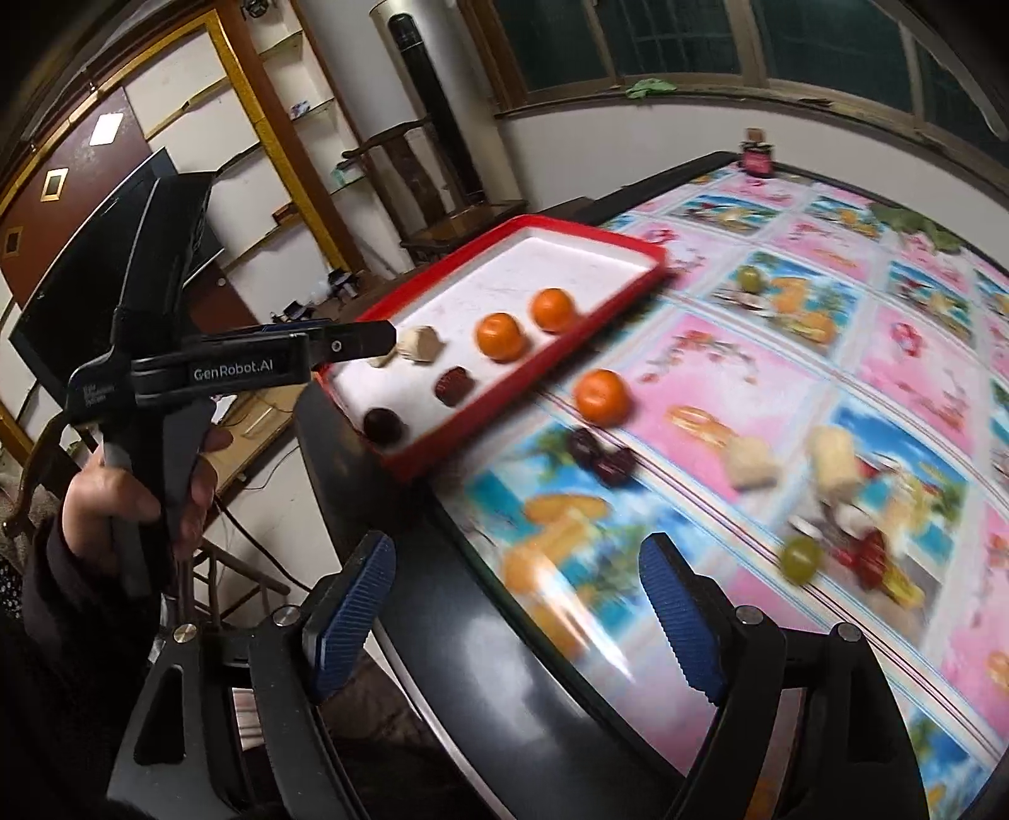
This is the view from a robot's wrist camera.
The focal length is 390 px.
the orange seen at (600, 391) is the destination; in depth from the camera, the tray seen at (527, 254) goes closer
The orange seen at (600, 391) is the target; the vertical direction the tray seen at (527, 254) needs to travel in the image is down.
